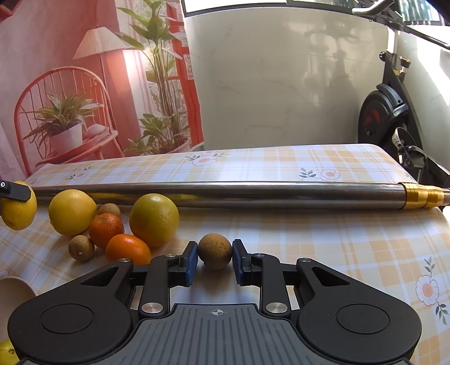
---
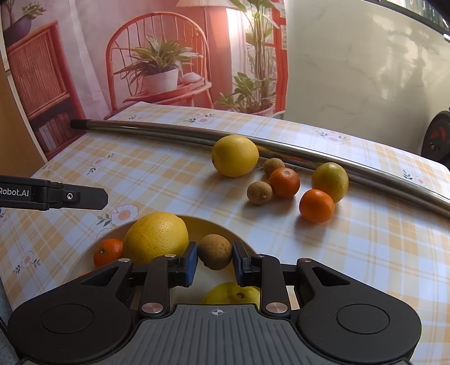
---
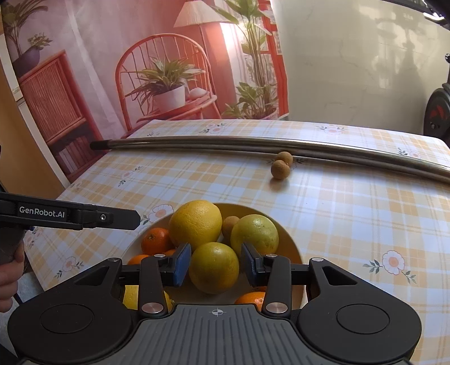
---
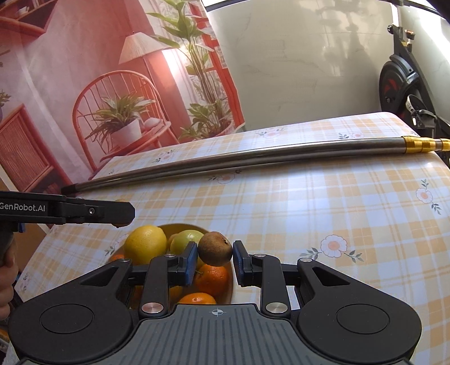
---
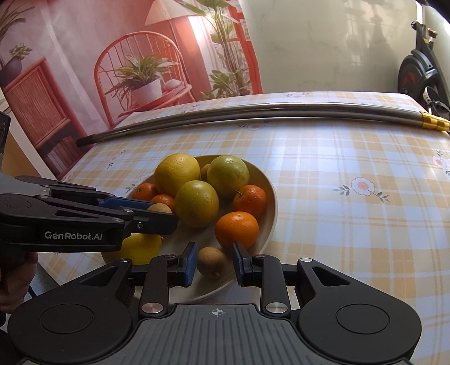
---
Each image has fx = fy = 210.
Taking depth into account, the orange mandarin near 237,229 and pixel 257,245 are 1 inch apart.
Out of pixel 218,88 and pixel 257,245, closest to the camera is pixel 257,245.
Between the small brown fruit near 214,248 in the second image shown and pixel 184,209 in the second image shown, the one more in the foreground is the small brown fruit near 214,248 in the second image shown.
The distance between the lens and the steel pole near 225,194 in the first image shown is 8 inches.
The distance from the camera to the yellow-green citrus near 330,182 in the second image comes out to 8 inches.
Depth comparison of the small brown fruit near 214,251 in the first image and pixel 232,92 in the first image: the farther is pixel 232,92 in the first image.
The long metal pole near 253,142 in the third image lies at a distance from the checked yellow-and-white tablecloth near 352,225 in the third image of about 8 inches.
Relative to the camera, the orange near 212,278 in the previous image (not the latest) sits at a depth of 7 inches.
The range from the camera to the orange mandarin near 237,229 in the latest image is 7 inches.
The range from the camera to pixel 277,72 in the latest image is 49 inches.
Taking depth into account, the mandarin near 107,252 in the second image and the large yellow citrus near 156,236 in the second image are 2 inches apart.
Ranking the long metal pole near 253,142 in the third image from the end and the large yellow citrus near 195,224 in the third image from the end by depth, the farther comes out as the long metal pole.
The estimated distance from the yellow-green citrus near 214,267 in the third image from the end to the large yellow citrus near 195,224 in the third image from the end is 2 inches.
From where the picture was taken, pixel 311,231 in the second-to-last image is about 9 inches away.
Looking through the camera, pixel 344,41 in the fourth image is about 37 inches away.
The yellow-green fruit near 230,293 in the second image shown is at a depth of 5 inches.
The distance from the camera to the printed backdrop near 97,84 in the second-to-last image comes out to 26 inches.
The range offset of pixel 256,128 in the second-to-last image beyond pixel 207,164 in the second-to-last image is 42 inches.
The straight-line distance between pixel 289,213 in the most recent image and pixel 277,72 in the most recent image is 52 inches.
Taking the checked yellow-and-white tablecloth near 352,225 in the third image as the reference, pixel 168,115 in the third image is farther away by 24 inches.
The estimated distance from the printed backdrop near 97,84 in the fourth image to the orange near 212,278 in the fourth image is 33 inches.
